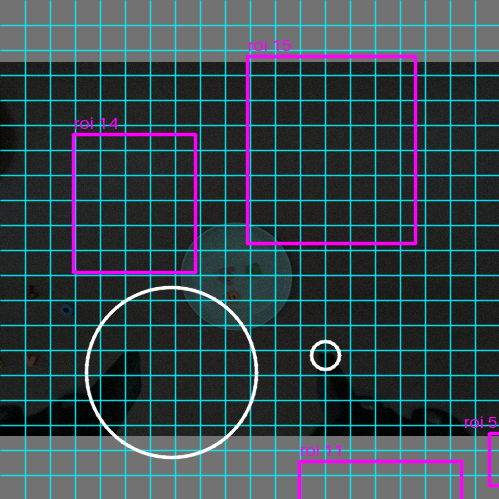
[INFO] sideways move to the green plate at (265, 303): 4.0cm to the right
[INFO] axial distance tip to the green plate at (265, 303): 38.6cm
